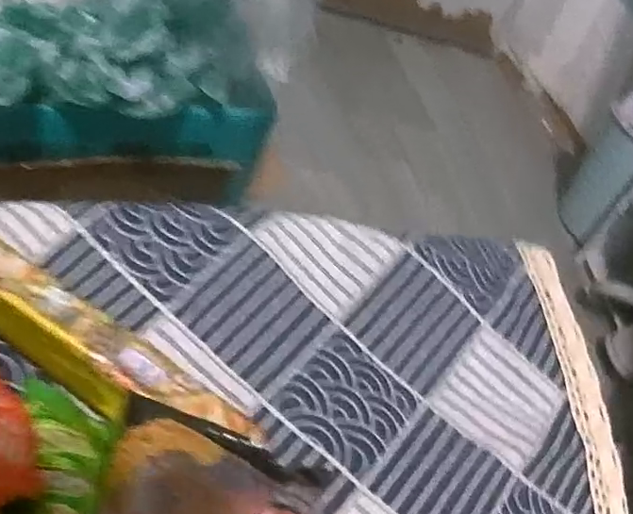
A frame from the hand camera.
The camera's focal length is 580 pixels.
<question>I need to know which is nearer the camera, pixel [136, 432] or pixel [484, 334].
(A) pixel [484, 334]
(B) pixel [136, 432]</question>
<answer>(B) pixel [136, 432]</answer>
<question>Say the depth of pixel [427, 76].
(A) 149 cm
(B) 90 cm
(C) 246 cm</question>
<answer>(A) 149 cm</answer>
<question>Quick one: depth of pixel [603, 69]?
(A) 82 cm
(B) 242 cm
(C) 141 cm</question>
<answer>(C) 141 cm</answer>
<question>What is the depth separation between pixel [70, 439] and pixel [562, 339], the farther of the two?
(A) 17 cm
(B) 28 cm</question>
<answer>(A) 17 cm</answer>
